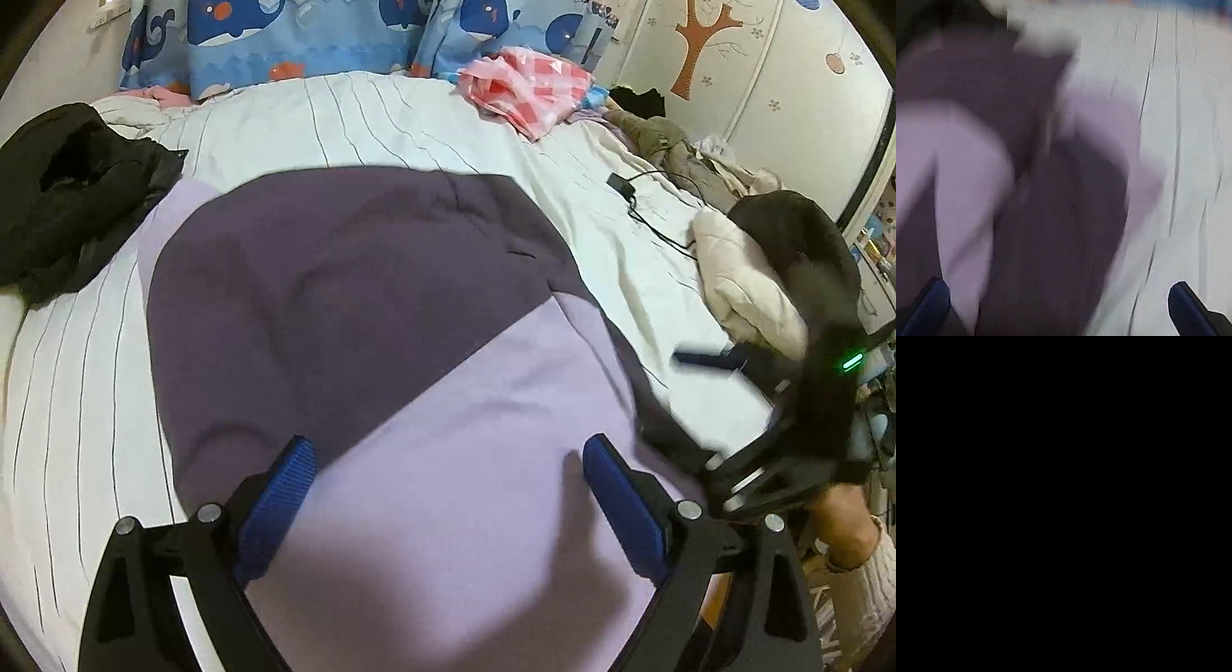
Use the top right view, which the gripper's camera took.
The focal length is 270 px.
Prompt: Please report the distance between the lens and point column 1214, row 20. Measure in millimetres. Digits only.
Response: 659

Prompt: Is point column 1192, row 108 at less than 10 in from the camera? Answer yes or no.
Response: no

